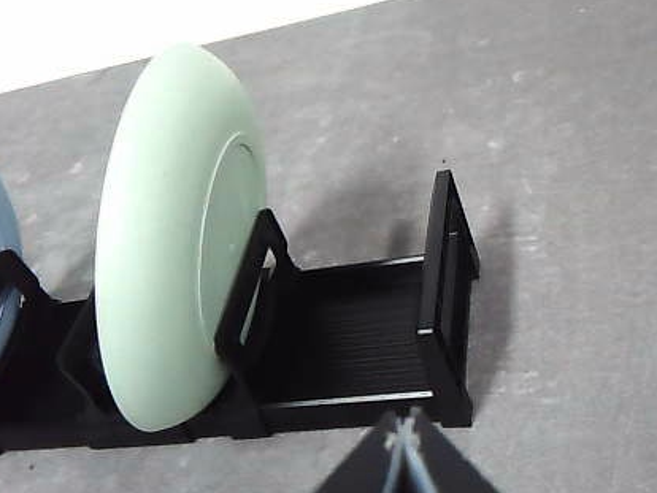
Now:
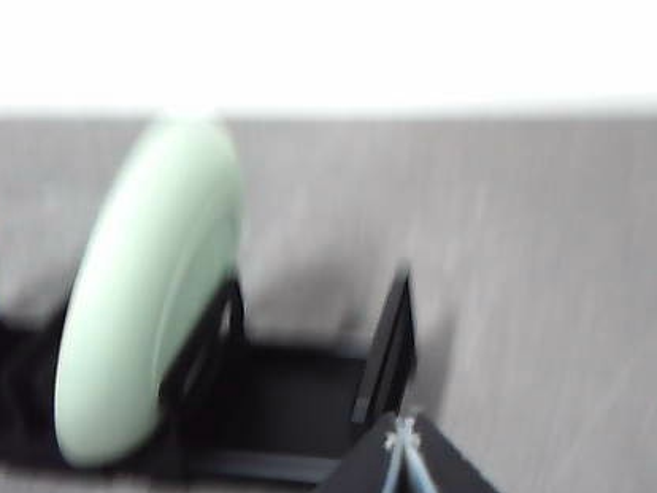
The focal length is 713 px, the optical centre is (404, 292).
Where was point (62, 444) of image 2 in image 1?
[129, 418]
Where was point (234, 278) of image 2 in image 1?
[267, 210]
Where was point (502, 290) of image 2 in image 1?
[557, 167]
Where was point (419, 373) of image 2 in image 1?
[482, 277]
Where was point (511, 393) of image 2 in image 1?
[586, 277]
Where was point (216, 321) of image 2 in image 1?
[258, 260]
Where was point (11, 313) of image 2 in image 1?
[65, 287]
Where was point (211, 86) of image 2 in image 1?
[210, 8]
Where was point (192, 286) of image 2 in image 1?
[223, 230]
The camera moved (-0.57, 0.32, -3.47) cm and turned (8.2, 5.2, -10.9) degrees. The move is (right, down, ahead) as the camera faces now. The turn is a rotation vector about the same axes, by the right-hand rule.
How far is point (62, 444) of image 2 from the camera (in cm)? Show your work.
Same point in image 1: (129, 418)
Lens distortion: small
Corrected for the turn = (129, 418) rotated by (-8.2, -5.2, 10.9) degrees = (11, 468)
Parallax in x = 11 − 62 = -51 px
Pixels from centre = 11 − 404 = -393 px
Depth = (focal length × move right − pixels from centre × move ahead) / parallax = (713 × (-0.57) − (-393) × (-3.47)) / (-51) = (-406.41 − 1363.71) / (-51) = -1770.12 / (-51) = 34.7 cm
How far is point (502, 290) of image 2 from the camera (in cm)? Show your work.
Same point in image 1: (557, 167)
Lens distortion: small
Corrected for the turn = (557, 167) rotated by (-8.2, -5.2, 10.9) degrees = (500, 295)
Parallax in y = 295 − 290 = 5 px, too small to triangulate
Depth ≈ 54.1 cm
